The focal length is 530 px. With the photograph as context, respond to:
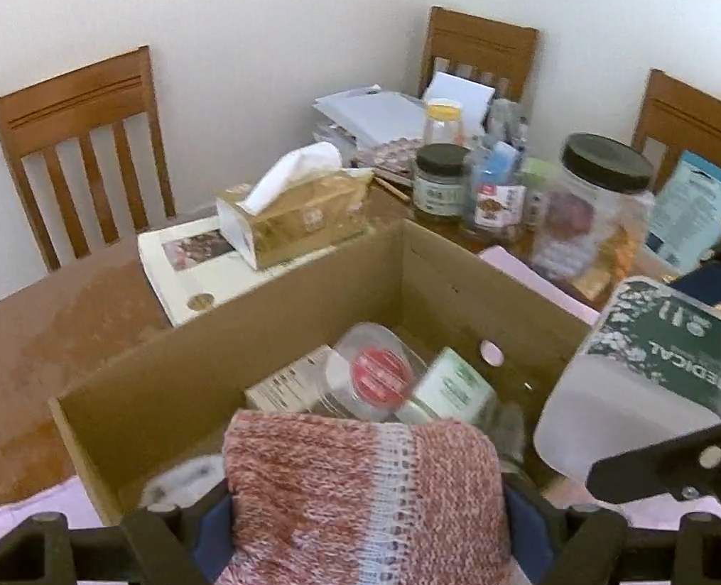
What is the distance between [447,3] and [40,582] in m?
1.660

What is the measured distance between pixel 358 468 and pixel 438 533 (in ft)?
0.086

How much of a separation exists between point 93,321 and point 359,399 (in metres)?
0.319

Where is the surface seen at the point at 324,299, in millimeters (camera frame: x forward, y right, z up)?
(393, -26, -5)

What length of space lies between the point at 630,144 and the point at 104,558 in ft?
4.147

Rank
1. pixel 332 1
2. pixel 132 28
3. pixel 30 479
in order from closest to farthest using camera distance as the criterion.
1. pixel 30 479
2. pixel 132 28
3. pixel 332 1

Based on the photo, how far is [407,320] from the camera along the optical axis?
46.4 centimetres

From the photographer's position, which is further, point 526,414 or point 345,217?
point 345,217

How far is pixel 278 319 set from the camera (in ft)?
1.215

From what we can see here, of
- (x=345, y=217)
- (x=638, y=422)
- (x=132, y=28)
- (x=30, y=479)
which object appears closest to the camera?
(x=638, y=422)

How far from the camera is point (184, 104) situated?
1.220m

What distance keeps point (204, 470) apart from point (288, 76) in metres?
1.281

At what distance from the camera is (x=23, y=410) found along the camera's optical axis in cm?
39.8

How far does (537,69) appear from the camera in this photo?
1.270 metres

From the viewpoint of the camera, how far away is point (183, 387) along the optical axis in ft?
1.106

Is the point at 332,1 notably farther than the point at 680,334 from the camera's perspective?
Yes

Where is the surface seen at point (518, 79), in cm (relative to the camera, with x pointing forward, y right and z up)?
(127.9, 40.9, 57.5)

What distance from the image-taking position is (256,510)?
120 mm

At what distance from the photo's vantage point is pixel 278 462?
5.11 inches

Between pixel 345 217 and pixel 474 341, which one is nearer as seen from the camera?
pixel 474 341

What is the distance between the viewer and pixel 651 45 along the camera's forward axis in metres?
0.979

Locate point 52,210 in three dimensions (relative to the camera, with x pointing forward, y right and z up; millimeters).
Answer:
(1088, -722, 212)

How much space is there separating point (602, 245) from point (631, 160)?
0.303 feet
